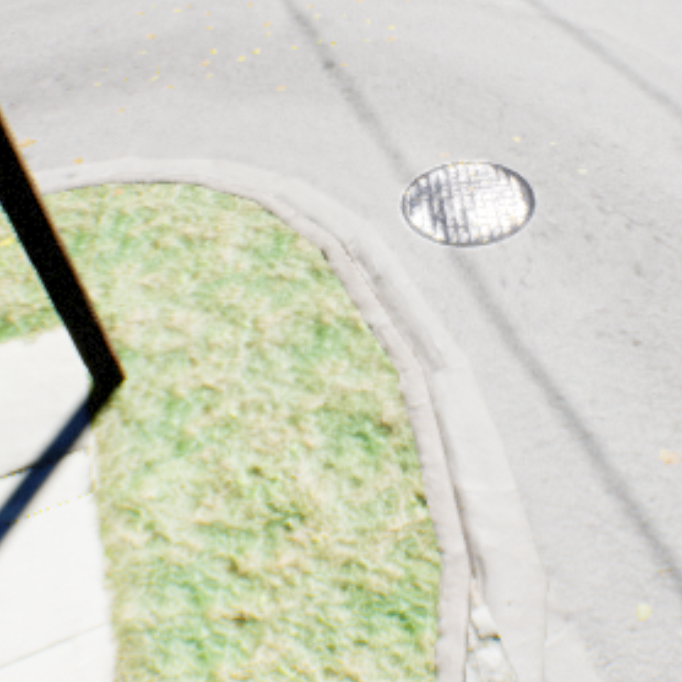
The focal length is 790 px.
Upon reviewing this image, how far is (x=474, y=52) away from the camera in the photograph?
8205 mm

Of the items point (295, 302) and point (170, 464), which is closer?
point (170, 464)

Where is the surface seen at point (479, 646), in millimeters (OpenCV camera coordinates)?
(721, 1474, 4235)

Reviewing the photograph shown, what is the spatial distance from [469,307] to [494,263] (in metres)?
0.50

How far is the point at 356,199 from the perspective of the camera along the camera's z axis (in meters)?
6.76

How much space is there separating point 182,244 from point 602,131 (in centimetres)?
390

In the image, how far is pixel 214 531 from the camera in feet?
15.8

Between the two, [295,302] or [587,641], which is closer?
[587,641]

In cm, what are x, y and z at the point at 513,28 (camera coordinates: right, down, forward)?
(201, -363, 848)

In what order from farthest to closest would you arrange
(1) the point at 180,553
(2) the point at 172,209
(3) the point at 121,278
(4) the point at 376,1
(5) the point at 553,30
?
(4) the point at 376,1
(5) the point at 553,30
(2) the point at 172,209
(3) the point at 121,278
(1) the point at 180,553

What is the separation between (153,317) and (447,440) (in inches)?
94.9

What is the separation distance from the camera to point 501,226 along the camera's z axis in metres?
6.27

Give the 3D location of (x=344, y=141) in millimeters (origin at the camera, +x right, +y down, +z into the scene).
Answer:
(43, -1943, 7391)

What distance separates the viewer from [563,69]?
7.72m

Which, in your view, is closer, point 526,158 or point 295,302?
point 295,302

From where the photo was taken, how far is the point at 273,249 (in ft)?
20.9

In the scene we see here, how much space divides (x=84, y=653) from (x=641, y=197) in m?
4.95

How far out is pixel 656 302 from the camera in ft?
18.0

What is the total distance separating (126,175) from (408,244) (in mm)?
2833

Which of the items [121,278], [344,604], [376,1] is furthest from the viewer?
[376,1]

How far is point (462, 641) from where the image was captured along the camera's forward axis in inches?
165

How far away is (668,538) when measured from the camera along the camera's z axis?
4.39m

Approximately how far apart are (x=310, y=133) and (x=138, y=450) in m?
3.63
